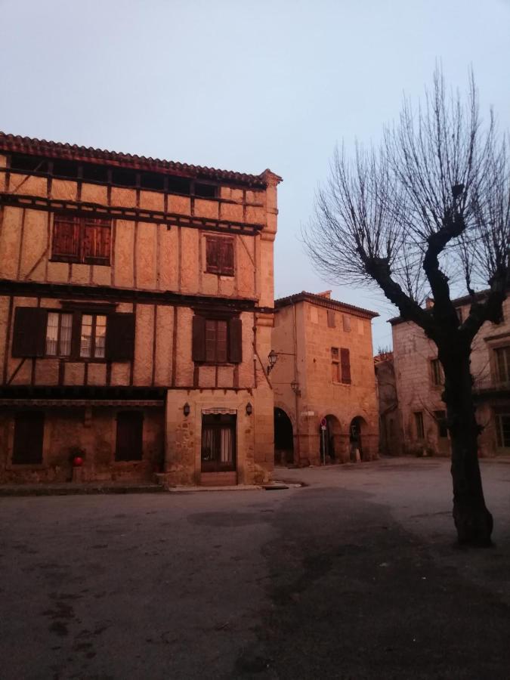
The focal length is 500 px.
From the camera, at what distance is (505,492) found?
12.2 metres

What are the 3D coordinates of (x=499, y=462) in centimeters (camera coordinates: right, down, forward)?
(1195, 596, 2456)

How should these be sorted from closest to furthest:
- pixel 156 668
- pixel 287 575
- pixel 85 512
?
pixel 156 668
pixel 287 575
pixel 85 512

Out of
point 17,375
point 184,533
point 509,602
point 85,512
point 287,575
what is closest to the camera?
point 509,602

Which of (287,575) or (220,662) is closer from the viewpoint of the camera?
(220,662)

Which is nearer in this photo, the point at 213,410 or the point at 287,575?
the point at 287,575

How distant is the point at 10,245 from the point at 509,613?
15308mm

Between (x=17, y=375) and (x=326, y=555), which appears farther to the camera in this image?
(x=17, y=375)

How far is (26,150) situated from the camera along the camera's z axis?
15383 millimetres

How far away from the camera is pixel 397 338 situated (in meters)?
32.4

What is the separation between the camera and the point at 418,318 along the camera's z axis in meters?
7.11

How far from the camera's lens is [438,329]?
6.96m

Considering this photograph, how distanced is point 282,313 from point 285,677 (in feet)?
79.7

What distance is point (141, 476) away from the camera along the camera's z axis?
15.9 meters

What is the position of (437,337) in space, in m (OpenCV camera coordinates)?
(2.53, -0.04, 6.96)

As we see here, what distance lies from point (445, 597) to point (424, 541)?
90.3 inches

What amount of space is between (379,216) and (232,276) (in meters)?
9.30

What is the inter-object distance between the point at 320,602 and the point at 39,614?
2.48 metres

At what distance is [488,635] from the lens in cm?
377

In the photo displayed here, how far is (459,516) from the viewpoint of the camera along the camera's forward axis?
21.4 feet

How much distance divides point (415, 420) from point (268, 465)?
55.8 ft

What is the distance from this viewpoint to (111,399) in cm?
1544

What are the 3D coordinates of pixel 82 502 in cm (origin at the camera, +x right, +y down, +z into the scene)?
(-399, 377, 1166)
